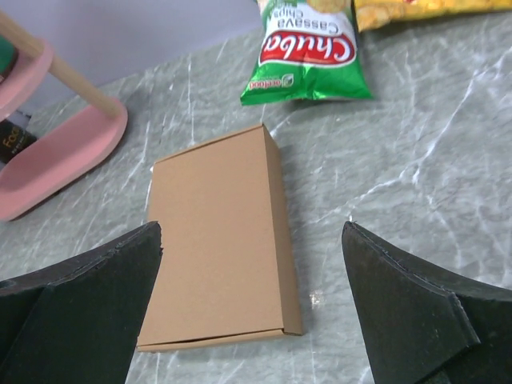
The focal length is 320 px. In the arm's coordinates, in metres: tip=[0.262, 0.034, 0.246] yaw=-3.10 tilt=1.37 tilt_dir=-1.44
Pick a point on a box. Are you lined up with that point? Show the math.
Box: pixel (225, 288)
Where the gripper would land if lowered straight down: (349, 300)
Error right in the picture ≈ -0.121 m
Error up in the picture ≈ 0.012 m
Picture right, in the arm's axes = (cos(yaw), sin(yaw)) = (cos(-3.10), sin(-3.10)) = (-0.999, -0.042)
Picture up, in the arm's axes = (-sin(yaw), cos(yaw)) = (0.042, -0.999)
Move = error right * picture right + error up * picture up = -0.121 * (-0.999, -0.042) + 0.012 * (0.042, -0.999) = (0.121, -0.007) m
Goal = tip + move = (0.262, 0.034) + (0.121, -0.007) = (0.383, 0.027) m
Length of the move = sqrt(0.121^2 + (-0.007)^2) = 0.121 m
Lined up (within 0.02 m)? 0.121 >= 0.02, so no
